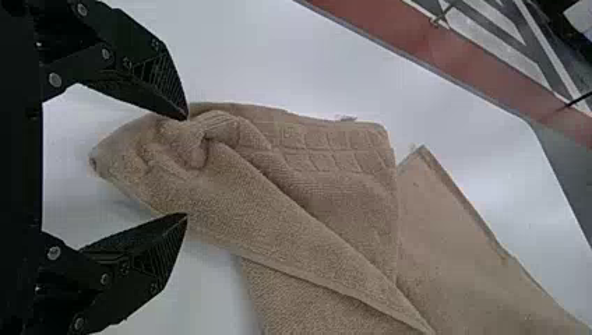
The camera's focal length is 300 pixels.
Question: camera to the point at column 514, row 25 longer than camera to the bunched towel at pixel column 307, row 182?
Answer: Yes.

Question: In this image, which is closer: the point at column 303, row 237 or the point at column 437, row 91?
Answer: point at column 303, row 237

Question: Camera-to-point at column 353, row 239 range, in mm? Digits only.
Answer: 279

Question: I want the depth gap: how far behind the point at column 225, row 247 is the point at column 284, row 63, in mm? Digits only.
Answer: 121

Question: Tell me the distance between the camera and the point at column 557, row 148. In mm, please. Digits only.
Answer: 3159

Question: how far is it the point at column 225, row 247 to the bunched towel at pixel column 307, row 182
In mm, please. Digits only.
Answer: 92

Question: Estimate, in the real 3D scene, the distance from the point at column 557, row 148 to the point at column 303, row 237. In mm, please. Digits only.
Answer: 4021

